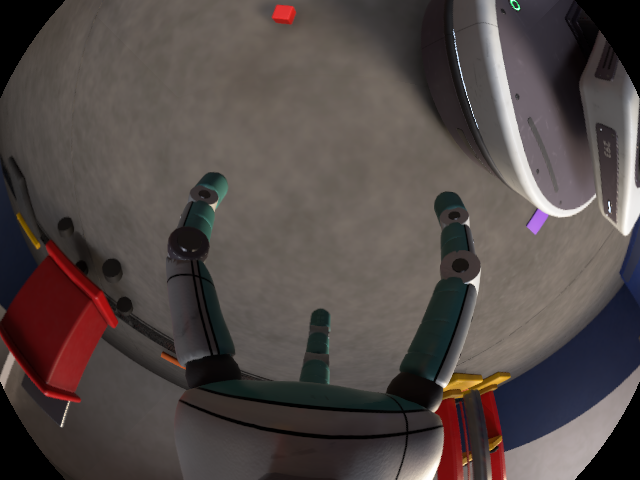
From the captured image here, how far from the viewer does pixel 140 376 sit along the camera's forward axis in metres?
3.282

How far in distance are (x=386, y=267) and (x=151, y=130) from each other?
2.631 feet

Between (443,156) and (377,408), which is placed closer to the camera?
(377,408)

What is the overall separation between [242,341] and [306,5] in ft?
4.487

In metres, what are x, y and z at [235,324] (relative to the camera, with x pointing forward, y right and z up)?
(0.912, -0.410, -0.410)

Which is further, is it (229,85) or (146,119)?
(146,119)

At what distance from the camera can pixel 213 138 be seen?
1.371ft

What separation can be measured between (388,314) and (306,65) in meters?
0.839

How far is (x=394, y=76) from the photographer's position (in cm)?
31.8

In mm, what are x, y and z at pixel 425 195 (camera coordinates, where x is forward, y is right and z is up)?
(471, 262, 110)

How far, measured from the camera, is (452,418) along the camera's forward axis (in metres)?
1.212

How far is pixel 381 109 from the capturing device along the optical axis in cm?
36.5

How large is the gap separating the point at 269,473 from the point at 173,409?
6.660 metres

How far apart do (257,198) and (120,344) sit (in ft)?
15.211

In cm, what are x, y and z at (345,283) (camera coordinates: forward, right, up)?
(67.1, 8.3, -14.1)

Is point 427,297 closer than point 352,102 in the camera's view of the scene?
No

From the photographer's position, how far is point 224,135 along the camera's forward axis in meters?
0.414

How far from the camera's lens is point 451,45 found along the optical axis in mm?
162

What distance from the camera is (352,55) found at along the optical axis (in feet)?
0.986

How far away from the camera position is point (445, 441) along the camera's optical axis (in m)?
1.065

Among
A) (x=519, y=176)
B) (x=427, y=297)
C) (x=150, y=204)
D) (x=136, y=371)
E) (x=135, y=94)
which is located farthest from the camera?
(x=136, y=371)

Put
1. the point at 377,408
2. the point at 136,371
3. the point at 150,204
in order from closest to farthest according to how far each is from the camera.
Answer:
the point at 377,408 < the point at 150,204 < the point at 136,371

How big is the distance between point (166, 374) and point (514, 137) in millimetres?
5157
